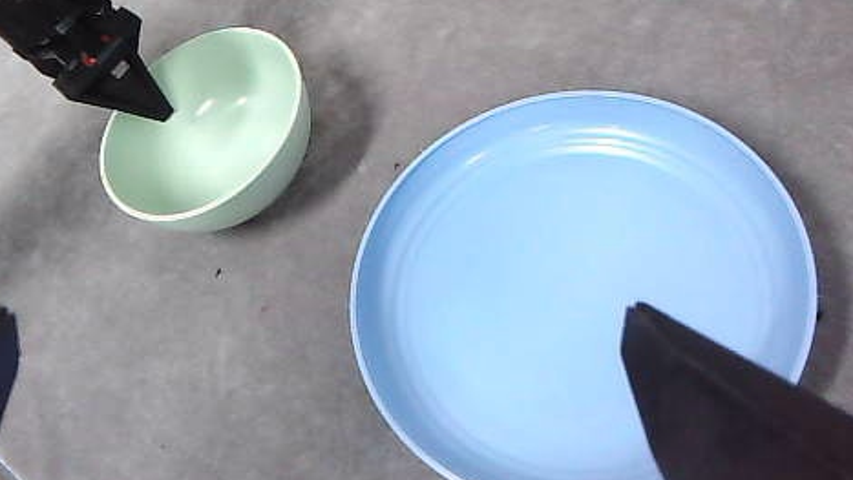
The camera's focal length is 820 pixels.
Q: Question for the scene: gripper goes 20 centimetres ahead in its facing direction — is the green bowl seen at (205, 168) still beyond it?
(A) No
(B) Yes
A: B
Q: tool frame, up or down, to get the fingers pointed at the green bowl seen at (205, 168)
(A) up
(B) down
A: B
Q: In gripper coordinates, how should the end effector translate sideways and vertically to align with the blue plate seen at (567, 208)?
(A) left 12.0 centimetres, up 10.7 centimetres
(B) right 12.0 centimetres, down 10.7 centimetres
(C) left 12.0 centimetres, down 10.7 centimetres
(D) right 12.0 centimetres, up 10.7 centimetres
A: B
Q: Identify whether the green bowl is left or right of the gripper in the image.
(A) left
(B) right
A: A
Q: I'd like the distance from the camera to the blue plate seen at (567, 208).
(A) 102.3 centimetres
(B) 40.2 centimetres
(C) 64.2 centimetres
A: B
